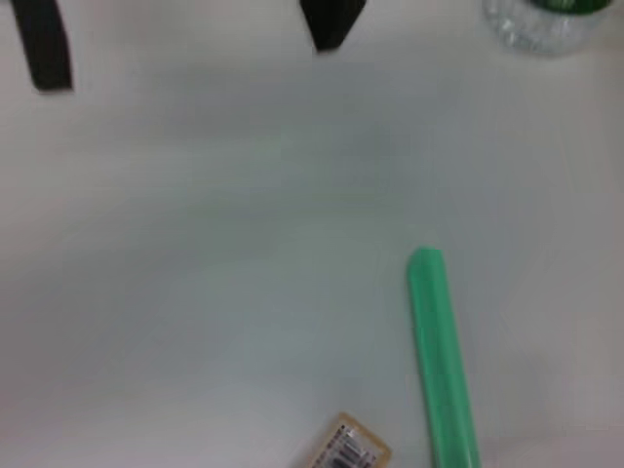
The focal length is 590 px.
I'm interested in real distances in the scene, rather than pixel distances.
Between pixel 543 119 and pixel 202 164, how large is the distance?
15.7 cm

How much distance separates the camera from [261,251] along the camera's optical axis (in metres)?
0.239

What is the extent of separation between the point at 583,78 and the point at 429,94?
77 millimetres

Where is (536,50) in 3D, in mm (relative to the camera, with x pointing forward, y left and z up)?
(288, -105, 90)

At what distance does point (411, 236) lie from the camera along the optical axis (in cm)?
24.7

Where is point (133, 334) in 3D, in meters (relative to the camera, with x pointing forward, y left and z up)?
(0.223, 0.070, -0.037)

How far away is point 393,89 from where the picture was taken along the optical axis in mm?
274

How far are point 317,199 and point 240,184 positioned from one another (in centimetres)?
3.3

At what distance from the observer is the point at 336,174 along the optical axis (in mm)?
255

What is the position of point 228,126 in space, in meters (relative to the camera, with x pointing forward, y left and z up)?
(0.260, 0.039, 0.048)

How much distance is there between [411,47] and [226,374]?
0.573 ft

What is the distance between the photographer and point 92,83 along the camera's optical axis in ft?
0.861

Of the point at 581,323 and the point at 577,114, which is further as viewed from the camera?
the point at 577,114

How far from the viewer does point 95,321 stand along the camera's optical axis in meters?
0.224

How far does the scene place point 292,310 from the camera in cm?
23.1

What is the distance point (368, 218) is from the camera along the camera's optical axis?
0.248m

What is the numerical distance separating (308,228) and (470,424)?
9.7 cm

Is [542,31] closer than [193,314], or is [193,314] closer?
[193,314]

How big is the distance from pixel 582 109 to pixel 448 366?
0.479 feet

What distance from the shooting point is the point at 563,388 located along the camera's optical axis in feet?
0.749
